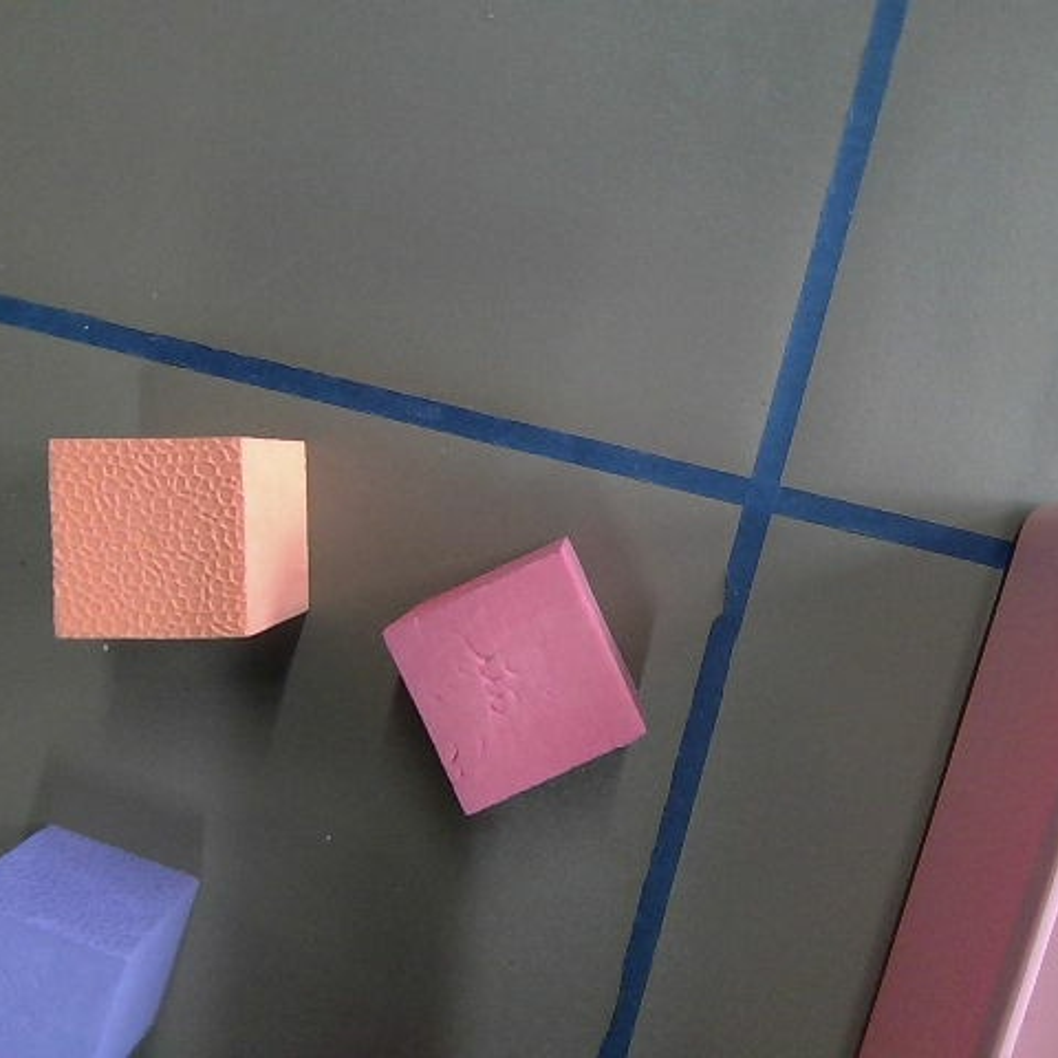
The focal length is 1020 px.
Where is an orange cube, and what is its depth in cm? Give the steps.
Location: (177, 530)
Edges: (54, 539), (305, 536)
Span in the image = √((305 − 54)² + (539 − 536)²) = 251 px
Physical span ≈ 7.9 cm
Distance from the camera = focal length × physical span / span in the image = 1020 × 7.9 / 251 = 32.1 cm
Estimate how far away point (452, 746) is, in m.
0.304
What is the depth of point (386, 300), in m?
0.355
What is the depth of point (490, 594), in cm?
30.2
